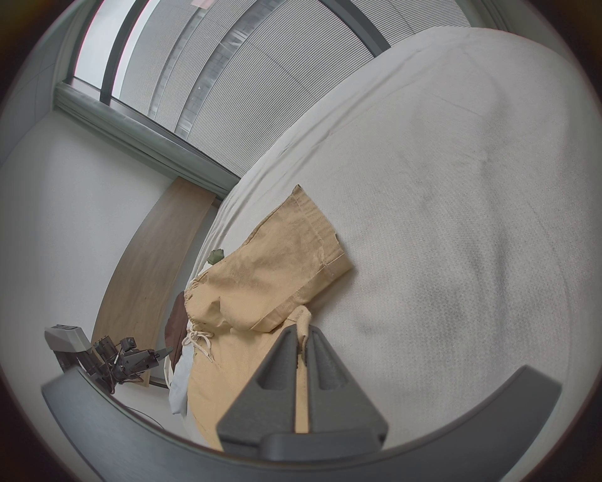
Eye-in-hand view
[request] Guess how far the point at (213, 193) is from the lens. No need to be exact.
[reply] 52 inches.
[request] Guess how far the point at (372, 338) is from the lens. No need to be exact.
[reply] 4 inches.
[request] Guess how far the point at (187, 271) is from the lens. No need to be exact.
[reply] 38 inches.
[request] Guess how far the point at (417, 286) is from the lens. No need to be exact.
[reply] 4 inches.
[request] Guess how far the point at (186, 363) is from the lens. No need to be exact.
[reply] 15 inches.
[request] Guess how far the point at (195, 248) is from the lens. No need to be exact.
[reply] 43 inches.
